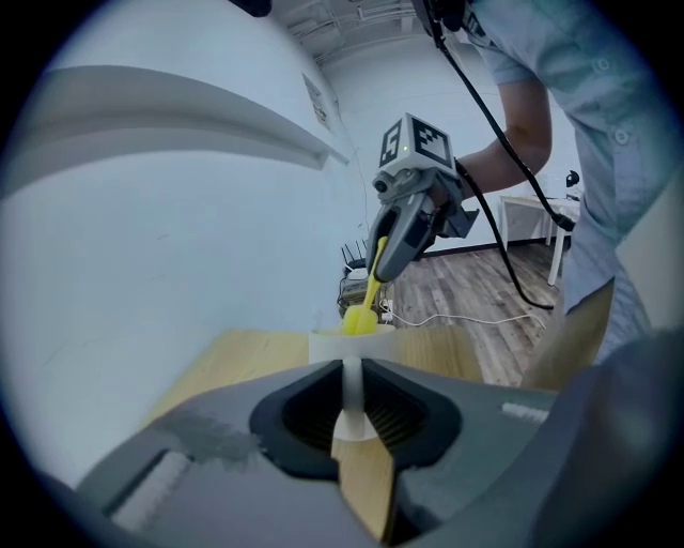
Along the camera's optical axis, how much farther is the spot at (x=343, y=231) than the brush seen at (x=370, y=294)?
(A) 0.8 m
(B) 1.4 m
-> (B) 1.4 m
Distance of the cup seen at (x=351, y=344) from the lens (metres)? A rough figure will do.
-> 0.1 m
how far between the brush seen at (x=370, y=294) and the spot at (x=491, y=280)
(A) 1.8 m
(B) 1.2 m
-> (A) 1.8 m
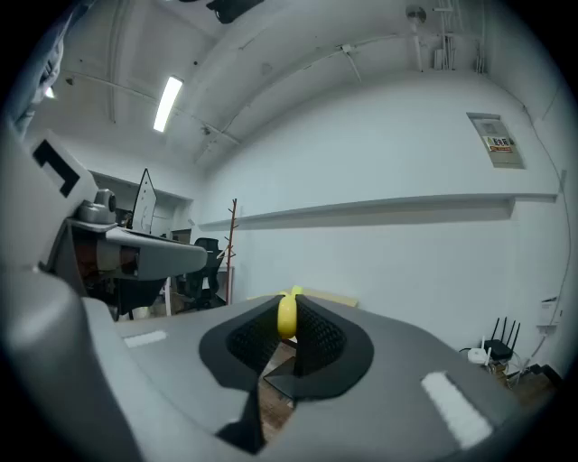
Distance of the yellow brush seen at (x=285, y=314) from the lens (metres)? A rough figure will do.
-> 0.1 m
how far between the yellow brush seen at (x=285, y=314) and the spot at (x=241, y=119)
(A) 4.1 m
(B) 2.6 m
(C) 6.3 m
-> (B) 2.6 m
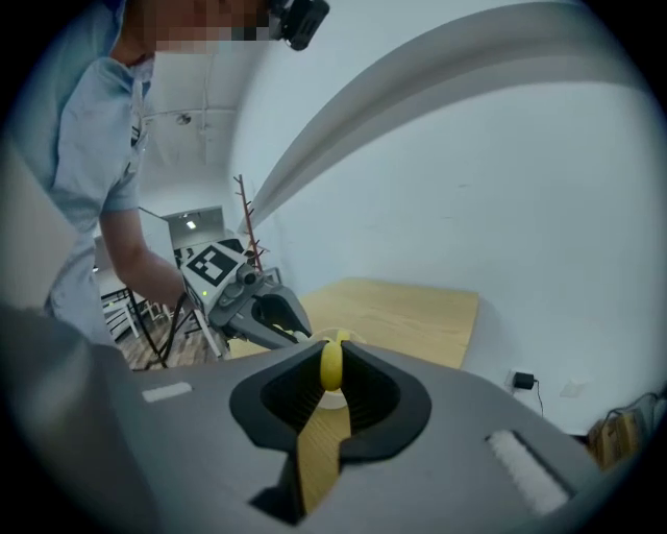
Distance of the spot at (x=340, y=239) from the lens?
(A) 1.5 m
(B) 2.7 m
(C) 0.8 m
-> (C) 0.8 m
how far between the spot at (x=208, y=259) and the spot at (x=256, y=158)
(A) 2.6 m
(B) 0.6 m
(C) 0.3 m
(D) 1.3 m
-> (D) 1.3 m
